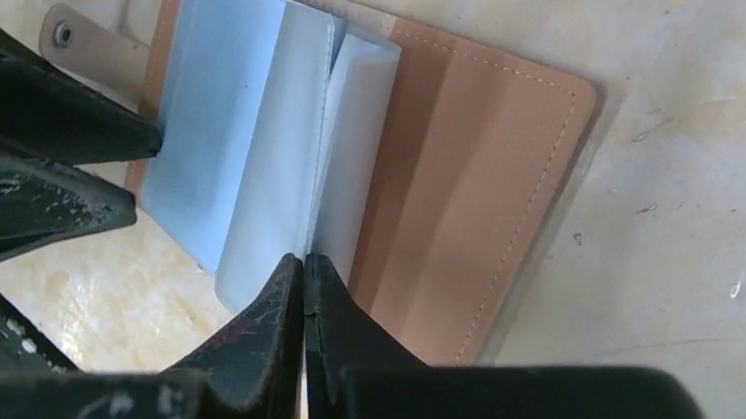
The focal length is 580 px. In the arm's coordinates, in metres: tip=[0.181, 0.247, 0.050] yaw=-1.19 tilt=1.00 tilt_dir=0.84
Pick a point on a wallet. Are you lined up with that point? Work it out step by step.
Wallet: pixel (490, 114)
Where the gripper would land if it went straight down: (378, 250)
Offset right in the picture ≈ 0.035 m
Offset up in the picture ≈ 0.040 m
Picture right, in the arm's axes = (cos(yaw), sin(yaw)) = (cos(-1.19), sin(-1.19)) = (0.372, -0.928)
Picture up, in the arm's axes = (-sin(yaw), cos(yaw)) = (0.928, 0.372)
Move = offset right × picture right + offset up × picture up = 0.035 × (0.372, -0.928) + 0.040 × (0.928, 0.372) = (0.050, -0.018) m
Target = tip + move = (0.181, 0.247) + (0.050, -0.018) = (0.231, 0.229) m
Length of the move = √(0.050² + (-0.018)²) = 0.053 m
Lined up (within 0.02 m)? 0.053 ≥ 0.02, so no
